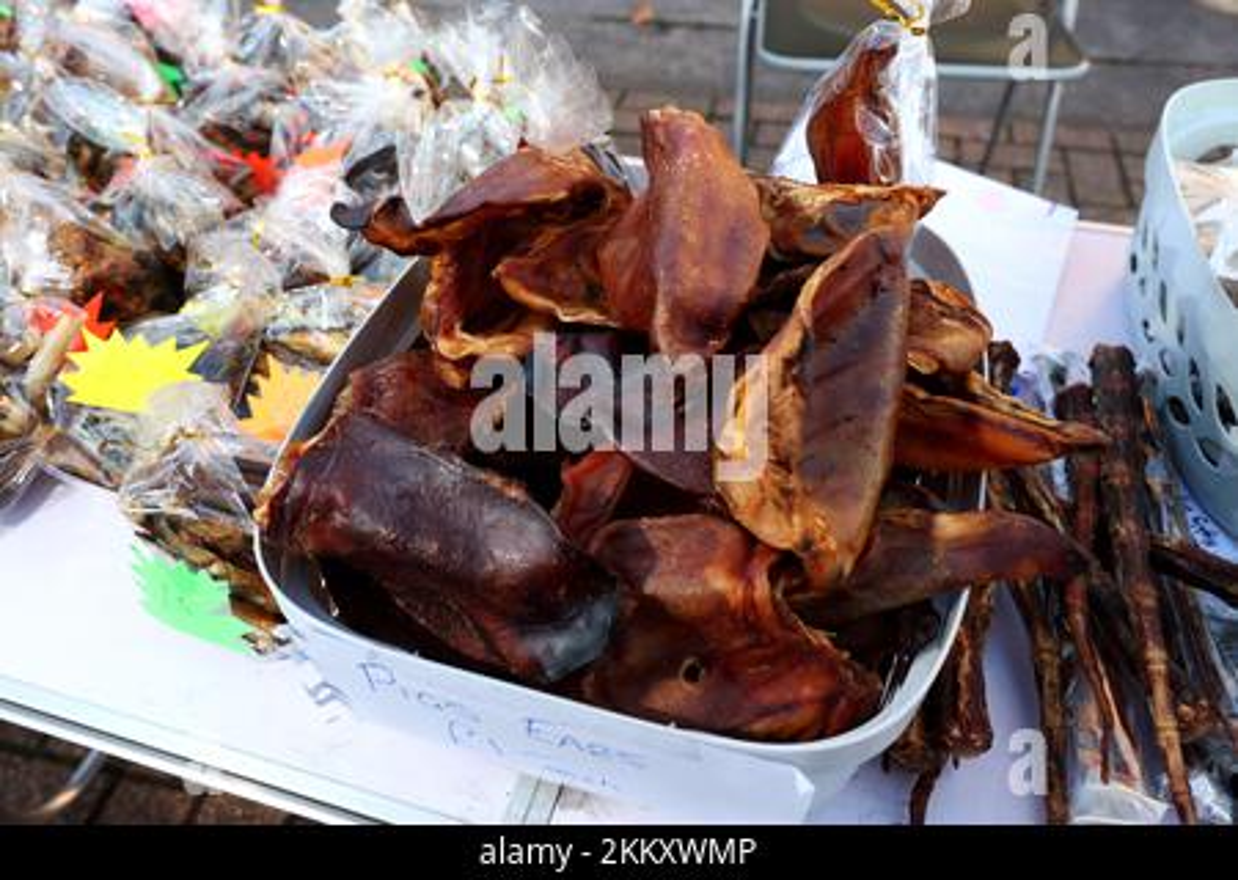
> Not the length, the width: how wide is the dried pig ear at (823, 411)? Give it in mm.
The dried pig ear at (823, 411): about 73 millimeters.
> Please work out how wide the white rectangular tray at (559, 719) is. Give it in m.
About 0.296 meters across.
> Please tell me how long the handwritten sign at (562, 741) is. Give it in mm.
Roughly 243 millimeters at its longest.
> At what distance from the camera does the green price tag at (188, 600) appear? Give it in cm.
93.7 centimeters, roughly.
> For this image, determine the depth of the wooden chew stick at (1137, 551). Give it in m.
Approximately 0.896 meters.
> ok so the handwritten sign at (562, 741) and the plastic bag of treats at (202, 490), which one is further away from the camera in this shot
The plastic bag of treats, I'd say.
